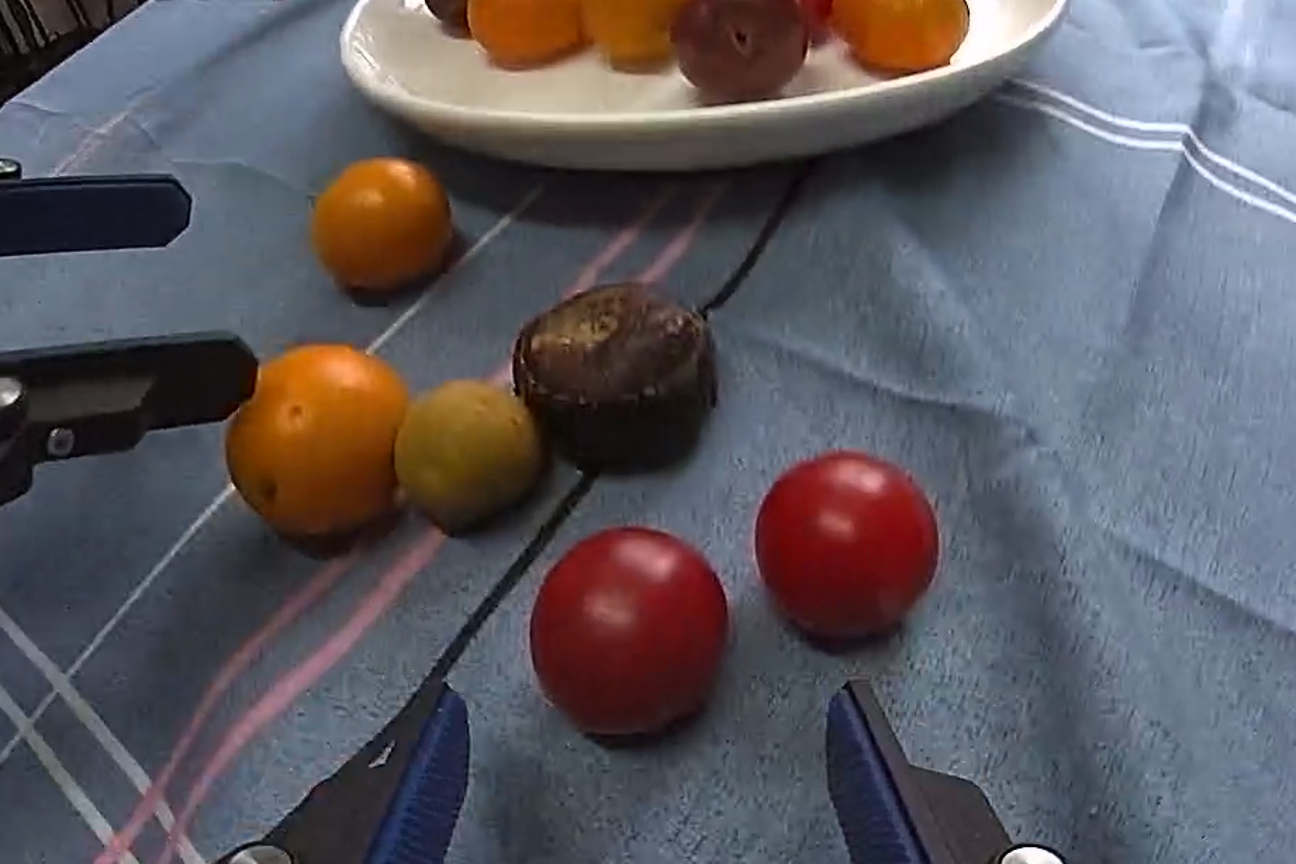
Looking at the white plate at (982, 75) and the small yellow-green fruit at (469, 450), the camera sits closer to the small yellow-green fruit.
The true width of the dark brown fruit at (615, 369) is 1.5 in.
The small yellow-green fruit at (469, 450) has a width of 1.1 in.
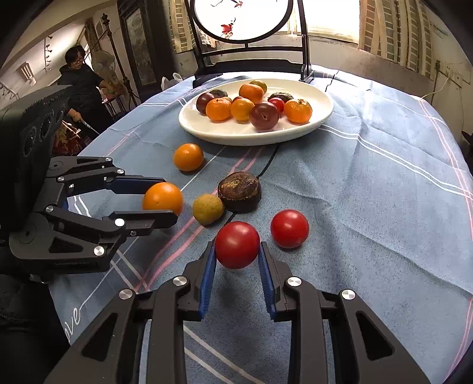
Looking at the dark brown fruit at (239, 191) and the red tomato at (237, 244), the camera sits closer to the red tomato.
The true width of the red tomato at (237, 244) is 1.1 in.
